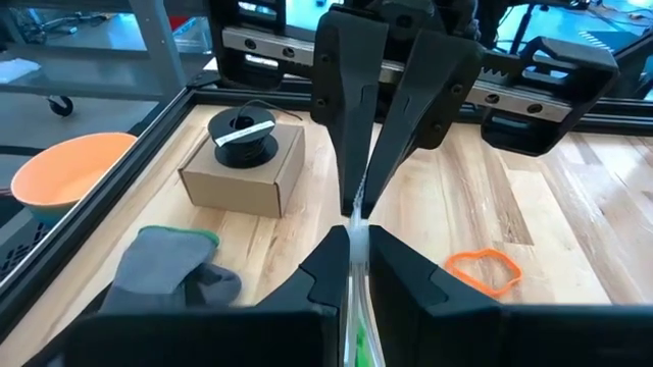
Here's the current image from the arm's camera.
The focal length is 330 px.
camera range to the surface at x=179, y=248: 29.2 centimetres.
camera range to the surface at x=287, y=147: 36.2 centimetres.
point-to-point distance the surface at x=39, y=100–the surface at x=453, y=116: 283.1 centimetres.
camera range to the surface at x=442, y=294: 6.2 centimetres.
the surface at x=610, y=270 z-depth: 30.7 centimetres.
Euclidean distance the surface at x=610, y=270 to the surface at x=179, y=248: 39.9 centimetres.
